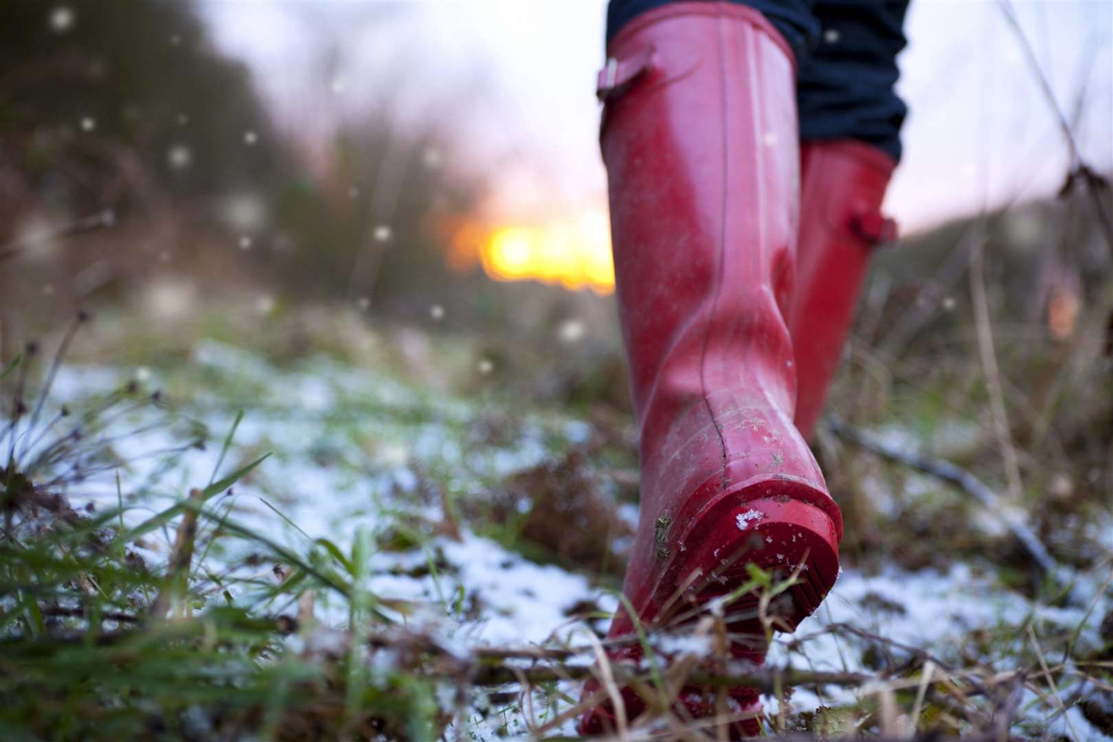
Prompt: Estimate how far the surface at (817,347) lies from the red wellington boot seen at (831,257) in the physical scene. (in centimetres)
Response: Straight line: 7.8cm.

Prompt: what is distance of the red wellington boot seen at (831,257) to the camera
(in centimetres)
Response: 81.2cm.

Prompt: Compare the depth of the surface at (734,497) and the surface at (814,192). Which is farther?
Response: That would be the surface at (814,192).

